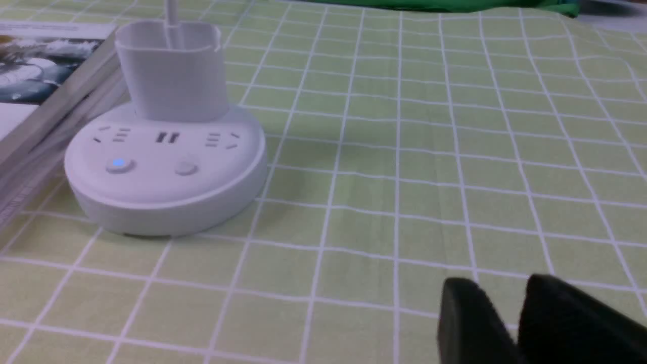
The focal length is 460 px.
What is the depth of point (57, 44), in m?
0.400
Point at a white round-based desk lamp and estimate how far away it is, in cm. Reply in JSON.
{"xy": [167, 158], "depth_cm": 30.5}
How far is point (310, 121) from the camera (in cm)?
39.9
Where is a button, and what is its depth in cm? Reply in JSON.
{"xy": [120, 165], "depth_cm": 29.4}
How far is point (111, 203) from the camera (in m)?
0.278
